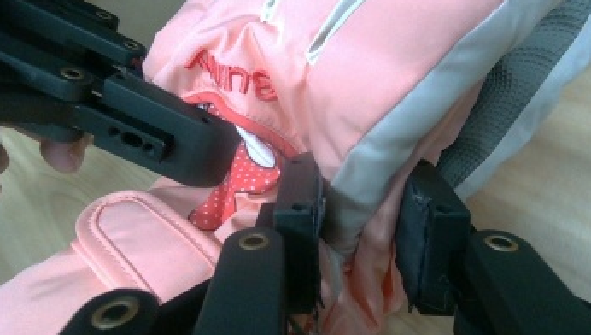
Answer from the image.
The spot at [94, 93] closer than the spot at [403, 130]?
Answer: no
What is the distance between the camera and the spot at [509, 202]? In centimetres, please. Answer in a sentence.
Answer: Along the camera's viewing axis, the spot at [509, 202] is 15.3 centimetres out.
If I'm looking through this camera, how far away is the spot at [303, 223]? In centimetres, please. Answer in a sentence.
Answer: From where the picture was taken, the spot at [303, 223] is about 7.1 centimetres away.
Quick check: how far is the spot at [403, 130] from the spot at [388, 76]? In centimetres, please. Answer in a sentence.
Answer: The distance separating the spot at [403, 130] and the spot at [388, 76] is roughly 1.1 centimetres.
Taking depth into account, what's the distance between the spot at [509, 202] and the spot at [412, 238]? In centimetres, please. Answer in a sentence.
Answer: A straight line from the spot at [509, 202] to the spot at [412, 238] would be 10.0 centimetres long.
Say the depth of the spot at [475, 284]. In centimetres, please. Answer in a sentence.
Answer: The range from the camera to the spot at [475, 284] is 6.1 centimetres.
For this image, determine the depth of the spot at [412, 238]. In centimetres, please. Answer in a sentence.
Answer: In this image, the depth of the spot at [412, 238] is roughly 7.9 centimetres.
